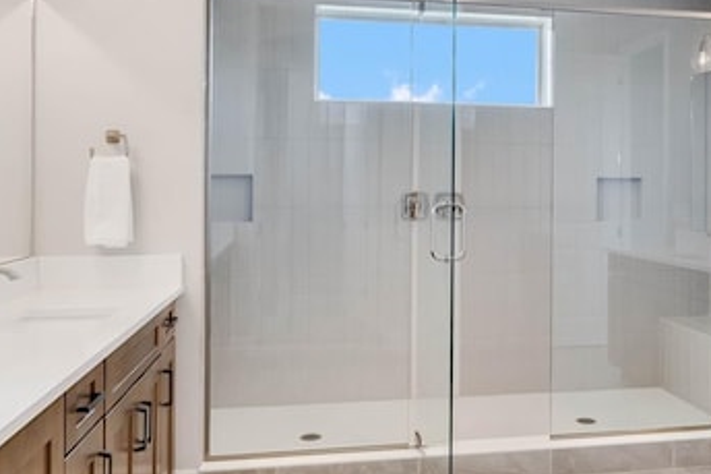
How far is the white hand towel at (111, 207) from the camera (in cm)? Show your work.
Opposite edges: (108, 154), (108, 248)
True size ≈ 35.6 cm
Size in the image = 248 − 154 = 94 px
Focal length ≈ 700 px
Distance from the camera = focal length × true size / size in the image = 700 × 35.6 / 94 = 265.1 cm
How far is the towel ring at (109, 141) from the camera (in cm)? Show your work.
Opposite edges: (89, 148), (128, 148)
True size ≈ 15.6 cm
Size in the image = 128 − 89 = 39 px
Distance from the camera = focal length × true size / size in the image = 700 × 15.6 / 39 = 280.0 cm
